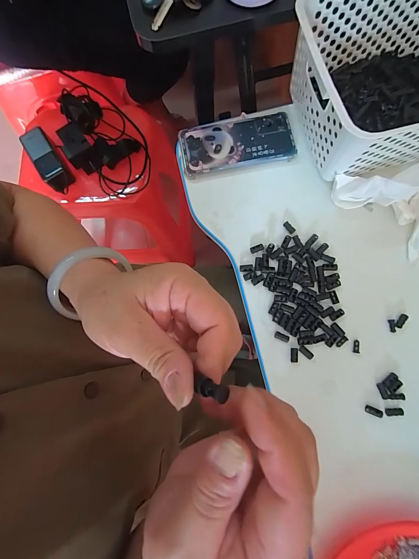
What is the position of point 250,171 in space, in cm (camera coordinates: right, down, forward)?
(6.2, -16.3, 40.3)

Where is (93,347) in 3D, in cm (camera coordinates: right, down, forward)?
(-10.4, 6.1, 23.8)

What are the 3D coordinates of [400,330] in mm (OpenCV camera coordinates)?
(249, 67, 347)

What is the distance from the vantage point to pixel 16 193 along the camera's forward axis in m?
0.293

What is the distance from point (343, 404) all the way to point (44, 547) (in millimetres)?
319

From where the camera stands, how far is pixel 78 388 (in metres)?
0.216

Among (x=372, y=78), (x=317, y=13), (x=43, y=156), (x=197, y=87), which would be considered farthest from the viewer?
(x=43, y=156)

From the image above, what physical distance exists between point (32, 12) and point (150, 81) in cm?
27.0

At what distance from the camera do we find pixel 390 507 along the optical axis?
29.6 cm

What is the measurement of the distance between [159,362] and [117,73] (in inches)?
32.30

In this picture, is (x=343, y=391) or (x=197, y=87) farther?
(x=197, y=87)

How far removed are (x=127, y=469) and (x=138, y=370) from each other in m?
0.087

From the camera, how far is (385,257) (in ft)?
1.204

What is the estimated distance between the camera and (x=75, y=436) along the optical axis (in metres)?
0.200

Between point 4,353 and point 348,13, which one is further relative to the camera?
point 348,13

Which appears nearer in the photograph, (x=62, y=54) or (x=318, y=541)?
(x=318, y=541)

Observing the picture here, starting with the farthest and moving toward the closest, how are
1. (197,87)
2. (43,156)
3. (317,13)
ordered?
(43,156), (197,87), (317,13)

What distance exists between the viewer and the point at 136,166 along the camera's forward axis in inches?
23.95

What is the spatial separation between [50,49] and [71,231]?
0.620m

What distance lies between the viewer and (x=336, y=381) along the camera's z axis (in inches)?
13.41

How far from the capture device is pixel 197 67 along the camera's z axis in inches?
18.89

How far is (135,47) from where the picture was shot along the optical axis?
0.663 m

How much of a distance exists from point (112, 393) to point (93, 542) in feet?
0.323
